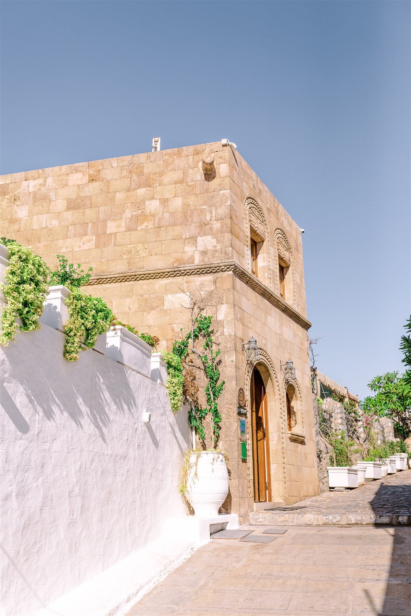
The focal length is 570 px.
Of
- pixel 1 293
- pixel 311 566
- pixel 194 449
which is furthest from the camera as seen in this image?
pixel 194 449

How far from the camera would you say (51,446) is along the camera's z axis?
5.13 meters

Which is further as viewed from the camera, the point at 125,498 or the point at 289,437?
the point at 289,437

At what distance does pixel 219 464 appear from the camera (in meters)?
8.34

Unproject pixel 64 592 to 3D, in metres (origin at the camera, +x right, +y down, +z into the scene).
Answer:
(-1.24, 2.52, 5.05)

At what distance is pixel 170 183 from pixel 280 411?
15.8ft

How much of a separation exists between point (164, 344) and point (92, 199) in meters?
3.27

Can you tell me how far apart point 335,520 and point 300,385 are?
4.20 m

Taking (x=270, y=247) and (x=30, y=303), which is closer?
(x=30, y=303)

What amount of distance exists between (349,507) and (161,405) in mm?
4029

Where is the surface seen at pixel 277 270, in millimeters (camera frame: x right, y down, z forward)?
(1549, -809, 12234)

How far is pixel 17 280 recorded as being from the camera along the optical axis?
4.82 metres

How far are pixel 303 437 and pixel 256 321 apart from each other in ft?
10.1

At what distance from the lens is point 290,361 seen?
11.3 m

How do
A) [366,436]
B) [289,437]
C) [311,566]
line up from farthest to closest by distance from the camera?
[366,436], [289,437], [311,566]

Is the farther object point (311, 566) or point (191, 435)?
point (191, 435)

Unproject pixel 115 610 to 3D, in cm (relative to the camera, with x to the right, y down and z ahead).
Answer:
(-81, 272, 514)

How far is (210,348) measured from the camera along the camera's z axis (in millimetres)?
9453

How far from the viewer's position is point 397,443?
69.3ft

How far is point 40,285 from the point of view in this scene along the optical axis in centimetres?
506

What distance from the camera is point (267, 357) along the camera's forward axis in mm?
10820

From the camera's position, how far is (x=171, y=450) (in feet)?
26.3

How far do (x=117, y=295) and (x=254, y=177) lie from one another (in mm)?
3745
